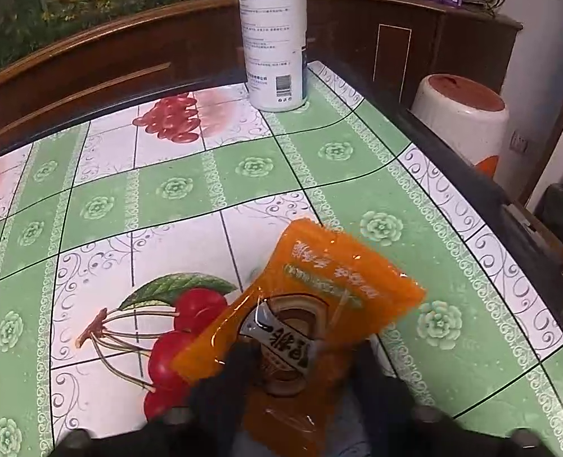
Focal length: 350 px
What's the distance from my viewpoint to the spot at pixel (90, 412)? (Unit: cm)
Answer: The spot at pixel (90, 412) sits about 11.2 cm away.
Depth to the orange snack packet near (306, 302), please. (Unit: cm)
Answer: It's about 10.8 cm away.
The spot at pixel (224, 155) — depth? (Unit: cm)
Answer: Maybe 22.2 cm.
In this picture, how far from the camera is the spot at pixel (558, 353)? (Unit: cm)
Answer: 10.8 cm or so.
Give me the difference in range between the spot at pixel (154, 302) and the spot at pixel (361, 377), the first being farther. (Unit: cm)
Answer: Around 5.6 cm, I think.
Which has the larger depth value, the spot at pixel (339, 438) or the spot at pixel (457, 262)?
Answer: Looks like the spot at pixel (457, 262).
